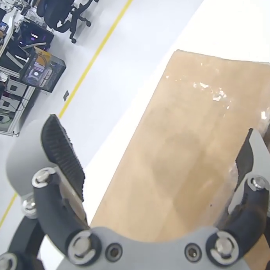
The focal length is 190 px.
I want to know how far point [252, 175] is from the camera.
about 0.09m
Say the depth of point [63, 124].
about 2.24m
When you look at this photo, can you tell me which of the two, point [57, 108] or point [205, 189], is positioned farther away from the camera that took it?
point [57, 108]
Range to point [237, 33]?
about 0.31m
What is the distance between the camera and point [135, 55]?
about 1.58m
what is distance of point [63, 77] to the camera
about 2.59m
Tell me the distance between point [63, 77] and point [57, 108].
about 0.45m
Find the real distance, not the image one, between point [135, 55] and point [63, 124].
about 1.20m
